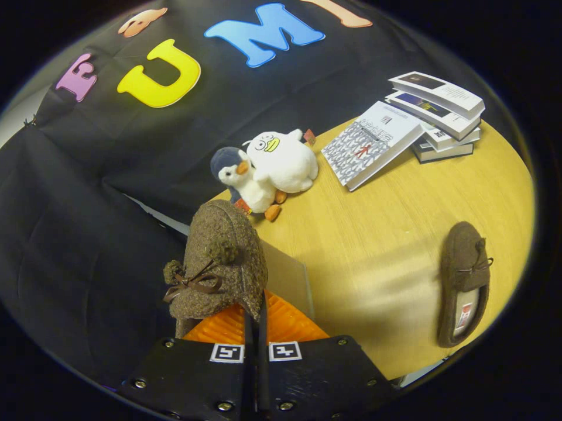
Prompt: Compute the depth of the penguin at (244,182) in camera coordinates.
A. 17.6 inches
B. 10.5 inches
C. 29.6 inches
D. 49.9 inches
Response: A

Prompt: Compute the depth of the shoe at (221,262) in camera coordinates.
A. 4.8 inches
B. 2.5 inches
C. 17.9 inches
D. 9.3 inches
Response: A

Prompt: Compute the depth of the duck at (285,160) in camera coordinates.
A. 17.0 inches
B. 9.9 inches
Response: A

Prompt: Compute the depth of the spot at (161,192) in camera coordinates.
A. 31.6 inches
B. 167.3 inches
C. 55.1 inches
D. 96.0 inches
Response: A

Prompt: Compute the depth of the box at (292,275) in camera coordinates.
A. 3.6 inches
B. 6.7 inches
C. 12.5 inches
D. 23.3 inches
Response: C

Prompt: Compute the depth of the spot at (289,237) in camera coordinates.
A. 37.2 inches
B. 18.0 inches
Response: B

